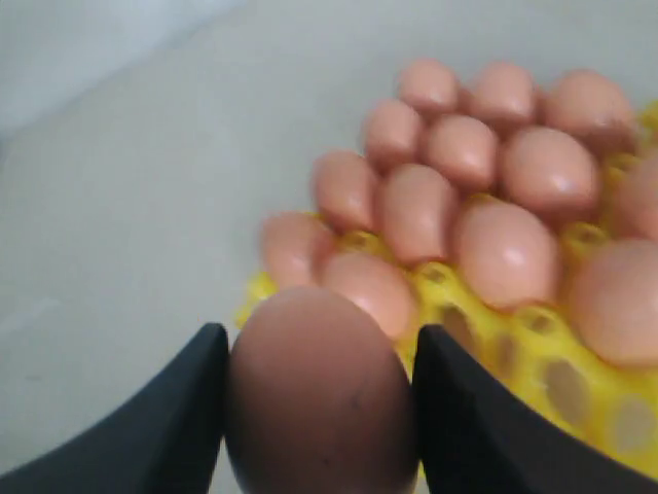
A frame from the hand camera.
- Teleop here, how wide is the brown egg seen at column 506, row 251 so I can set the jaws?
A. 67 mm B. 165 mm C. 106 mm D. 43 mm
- D
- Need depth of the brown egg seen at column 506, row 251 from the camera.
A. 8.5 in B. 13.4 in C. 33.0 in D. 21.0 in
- A
